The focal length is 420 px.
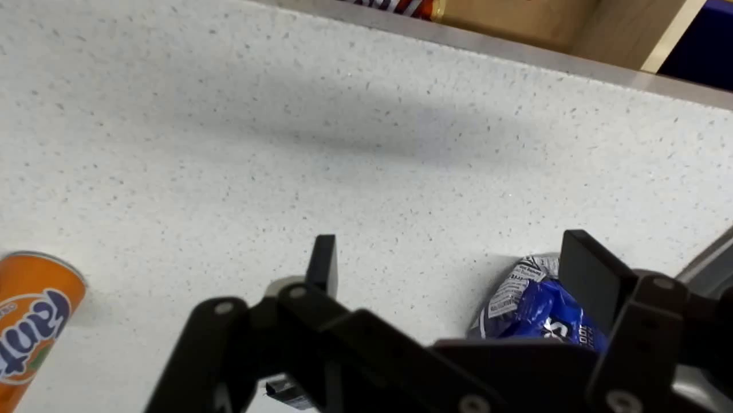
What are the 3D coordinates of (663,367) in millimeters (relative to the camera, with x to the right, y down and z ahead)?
(53, 30, 76)

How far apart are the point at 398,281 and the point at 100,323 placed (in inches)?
9.73

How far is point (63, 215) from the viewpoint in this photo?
268 mm

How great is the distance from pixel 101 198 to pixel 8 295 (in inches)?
3.30

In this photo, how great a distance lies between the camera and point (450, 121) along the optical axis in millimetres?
231

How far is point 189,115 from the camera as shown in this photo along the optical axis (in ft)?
0.737

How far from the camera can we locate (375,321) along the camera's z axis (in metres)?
0.093

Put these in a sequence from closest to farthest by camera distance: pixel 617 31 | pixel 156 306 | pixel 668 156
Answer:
pixel 668 156 → pixel 617 31 → pixel 156 306

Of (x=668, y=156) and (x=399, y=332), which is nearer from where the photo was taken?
(x=399, y=332)

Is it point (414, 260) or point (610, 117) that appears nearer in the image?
point (610, 117)

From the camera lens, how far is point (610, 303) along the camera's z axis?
12.6 cm

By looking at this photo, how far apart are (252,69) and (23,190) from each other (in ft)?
0.553

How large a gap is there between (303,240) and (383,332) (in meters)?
0.204

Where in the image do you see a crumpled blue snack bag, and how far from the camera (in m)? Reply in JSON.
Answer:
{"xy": [532, 300], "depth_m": 0.271}

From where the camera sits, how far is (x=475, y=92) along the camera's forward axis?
0.220 metres

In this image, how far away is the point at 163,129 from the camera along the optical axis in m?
0.230

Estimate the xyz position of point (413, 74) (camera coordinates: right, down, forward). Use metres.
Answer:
(0.022, -0.065, 0.213)

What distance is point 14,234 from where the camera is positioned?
10.94 inches
